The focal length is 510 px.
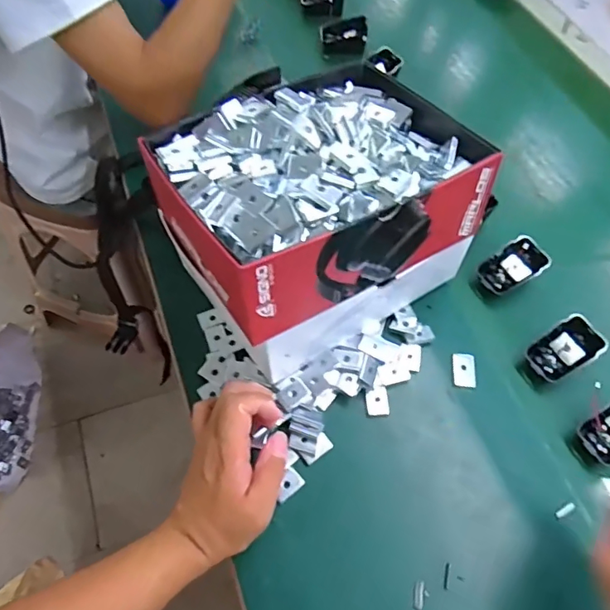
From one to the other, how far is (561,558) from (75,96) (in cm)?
78.5

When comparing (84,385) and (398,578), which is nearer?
(398,578)

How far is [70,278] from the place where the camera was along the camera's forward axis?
1262 millimetres

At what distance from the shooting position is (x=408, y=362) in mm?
505

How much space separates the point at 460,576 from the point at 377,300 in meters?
0.239

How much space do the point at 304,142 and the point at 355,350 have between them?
20.0 cm

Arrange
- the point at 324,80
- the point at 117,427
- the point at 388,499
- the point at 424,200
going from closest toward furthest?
the point at 424,200 → the point at 388,499 → the point at 324,80 → the point at 117,427

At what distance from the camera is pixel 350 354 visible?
19.50 inches

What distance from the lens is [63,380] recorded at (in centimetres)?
123.0

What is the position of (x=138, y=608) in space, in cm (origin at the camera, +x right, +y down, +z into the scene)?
(-11.2, 20.4, 34.4)

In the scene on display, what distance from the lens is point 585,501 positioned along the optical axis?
44.3cm

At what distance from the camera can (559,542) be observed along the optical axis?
0.428 metres

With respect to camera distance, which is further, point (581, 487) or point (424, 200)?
point (581, 487)

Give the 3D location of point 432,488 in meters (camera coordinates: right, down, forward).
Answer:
(0.112, 0.162, 0.451)

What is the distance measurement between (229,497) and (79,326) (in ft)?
3.238

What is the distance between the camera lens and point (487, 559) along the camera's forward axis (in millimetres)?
422

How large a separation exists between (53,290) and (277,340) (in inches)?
37.79

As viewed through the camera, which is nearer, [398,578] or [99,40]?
[398,578]

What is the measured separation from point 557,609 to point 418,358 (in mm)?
232

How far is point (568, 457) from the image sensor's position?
471 millimetres

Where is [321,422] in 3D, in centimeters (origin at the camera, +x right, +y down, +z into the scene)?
(1.6, 10.8, 47.2)

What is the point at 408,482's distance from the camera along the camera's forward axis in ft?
1.490

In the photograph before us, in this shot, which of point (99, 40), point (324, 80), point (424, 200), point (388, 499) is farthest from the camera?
point (99, 40)
